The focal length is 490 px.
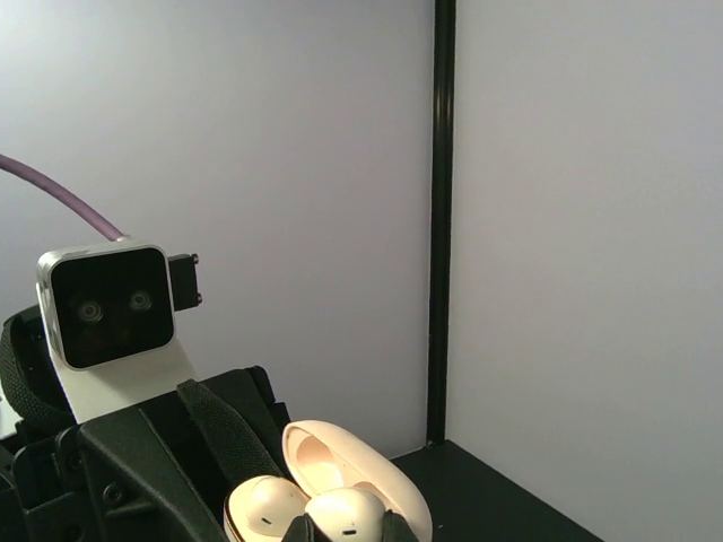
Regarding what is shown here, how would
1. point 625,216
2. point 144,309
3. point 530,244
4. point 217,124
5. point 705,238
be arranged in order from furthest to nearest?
point 530,244
point 217,124
point 625,216
point 705,238
point 144,309

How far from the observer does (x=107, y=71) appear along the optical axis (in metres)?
0.653

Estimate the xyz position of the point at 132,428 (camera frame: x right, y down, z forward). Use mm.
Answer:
(-76, 52, 158)

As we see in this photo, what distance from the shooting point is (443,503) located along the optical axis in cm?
83.2

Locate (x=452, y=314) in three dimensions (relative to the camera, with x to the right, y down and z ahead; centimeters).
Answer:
(18.0, 8.7, 98.5)

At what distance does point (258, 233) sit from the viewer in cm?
79.6

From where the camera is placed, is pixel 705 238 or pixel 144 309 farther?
pixel 705 238

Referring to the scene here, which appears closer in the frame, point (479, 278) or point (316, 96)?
point (316, 96)

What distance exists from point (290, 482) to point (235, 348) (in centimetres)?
68.7

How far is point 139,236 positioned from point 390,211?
441 millimetres

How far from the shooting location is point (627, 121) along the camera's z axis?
2.135 feet

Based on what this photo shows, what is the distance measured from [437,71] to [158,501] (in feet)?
3.003

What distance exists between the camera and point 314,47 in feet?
2.613

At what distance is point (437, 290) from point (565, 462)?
14.76 inches

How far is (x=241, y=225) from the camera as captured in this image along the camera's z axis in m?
0.779

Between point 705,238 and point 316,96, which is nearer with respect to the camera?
point 705,238

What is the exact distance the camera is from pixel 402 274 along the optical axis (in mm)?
960

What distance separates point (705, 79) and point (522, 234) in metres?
0.318

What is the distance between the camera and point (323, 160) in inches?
32.84

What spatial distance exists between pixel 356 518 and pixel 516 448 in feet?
2.815

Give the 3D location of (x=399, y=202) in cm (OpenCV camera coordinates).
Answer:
(7.0, -12.9, 93.0)

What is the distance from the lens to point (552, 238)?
76.7cm

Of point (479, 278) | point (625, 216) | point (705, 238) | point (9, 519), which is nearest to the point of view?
point (9, 519)
